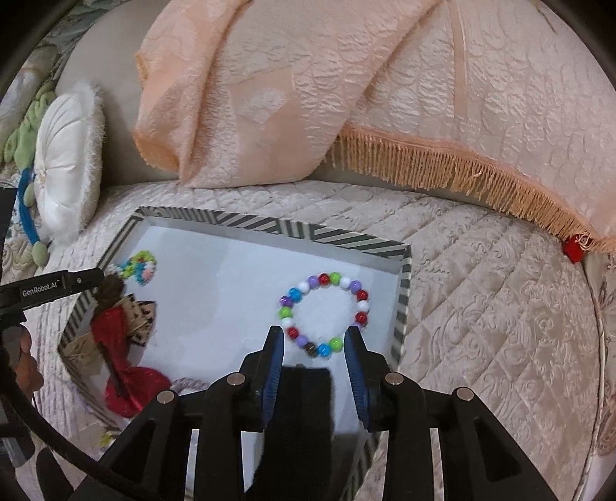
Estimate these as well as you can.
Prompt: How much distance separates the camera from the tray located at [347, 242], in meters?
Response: 0.186

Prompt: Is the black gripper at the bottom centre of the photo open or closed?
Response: The gripper is open.

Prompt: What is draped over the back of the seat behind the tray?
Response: A peach fringed cloth

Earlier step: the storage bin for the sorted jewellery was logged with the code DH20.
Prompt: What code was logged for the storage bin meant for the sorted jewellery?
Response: DH20

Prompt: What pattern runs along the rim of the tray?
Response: Dark and light diagonal stripes

